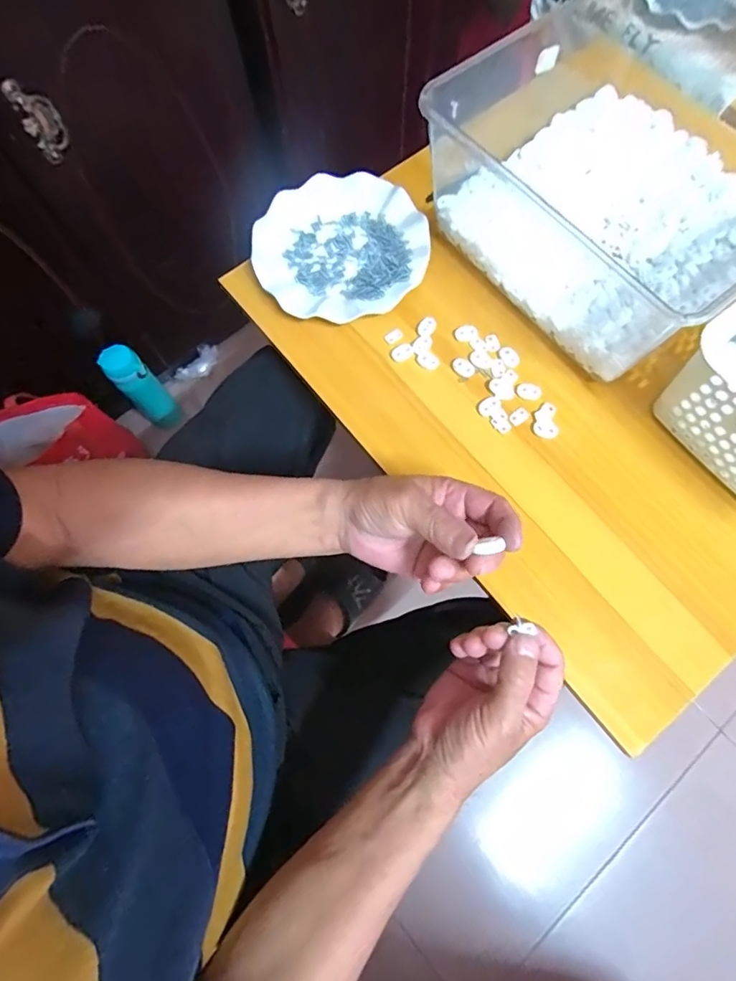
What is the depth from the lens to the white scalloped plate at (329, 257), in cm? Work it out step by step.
Edge pixels: (251, 247), (431, 248)
True span parallel to the image plane ≈ 19.4 cm
Span in pixels = √((431 - 251)² + (248 - 247)²) = 180 px
Focal length ≈ 490 px
Depth = focal length · true span / span in pixels = 490 · 19.4 / 180 = 52.8 cm
